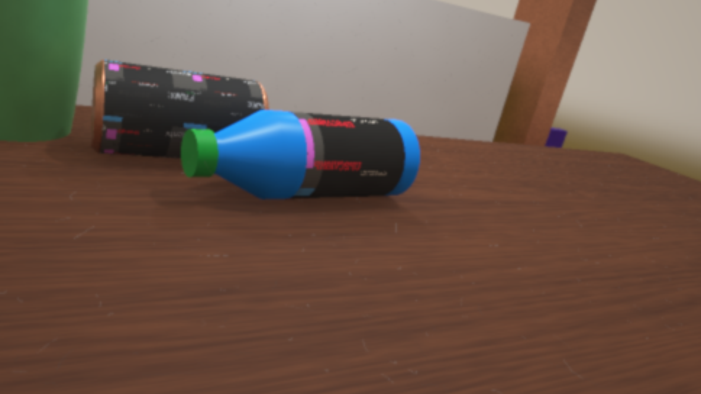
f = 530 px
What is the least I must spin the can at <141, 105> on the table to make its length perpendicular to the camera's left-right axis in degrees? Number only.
59
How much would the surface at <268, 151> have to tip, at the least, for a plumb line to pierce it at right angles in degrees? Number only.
69
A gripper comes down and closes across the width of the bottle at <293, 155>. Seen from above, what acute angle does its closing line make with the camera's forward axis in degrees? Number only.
35
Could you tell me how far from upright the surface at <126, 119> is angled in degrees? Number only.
2
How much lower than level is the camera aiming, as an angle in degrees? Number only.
19
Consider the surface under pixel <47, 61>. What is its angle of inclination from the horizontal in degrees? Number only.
86
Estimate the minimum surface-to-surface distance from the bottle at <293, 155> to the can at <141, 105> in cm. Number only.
1
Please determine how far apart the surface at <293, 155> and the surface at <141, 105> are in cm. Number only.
11
